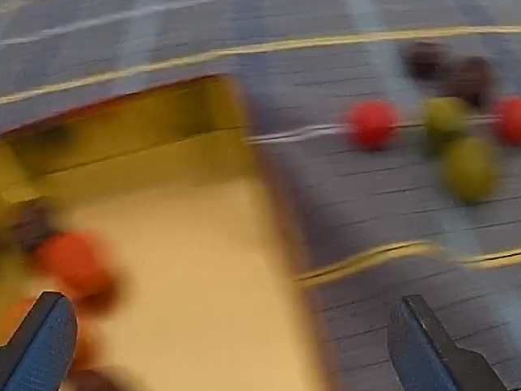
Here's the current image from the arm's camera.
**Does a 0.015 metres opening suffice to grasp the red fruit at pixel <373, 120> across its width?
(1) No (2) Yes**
1

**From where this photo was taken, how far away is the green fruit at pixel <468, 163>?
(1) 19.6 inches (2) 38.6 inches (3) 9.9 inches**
3

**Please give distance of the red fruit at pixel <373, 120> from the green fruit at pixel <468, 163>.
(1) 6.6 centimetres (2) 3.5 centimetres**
1

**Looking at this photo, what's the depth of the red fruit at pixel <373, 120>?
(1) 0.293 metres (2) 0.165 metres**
1

